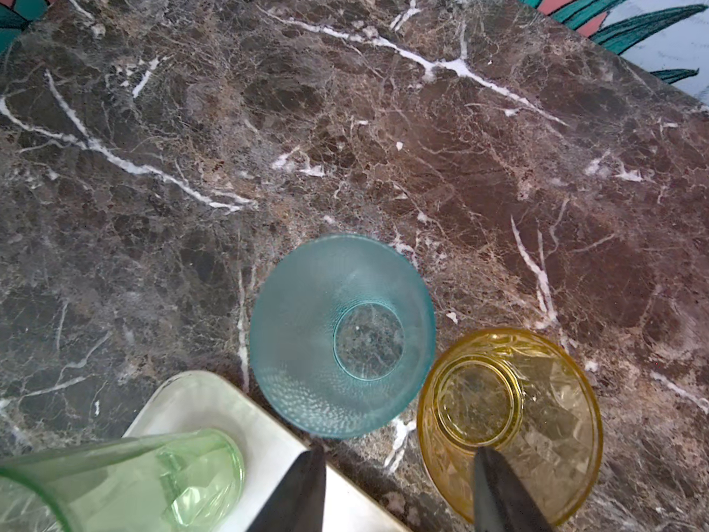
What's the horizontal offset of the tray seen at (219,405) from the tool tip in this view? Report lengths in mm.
left by 122 mm

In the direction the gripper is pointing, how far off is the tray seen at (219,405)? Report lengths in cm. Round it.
13 cm

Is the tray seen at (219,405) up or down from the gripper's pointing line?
down

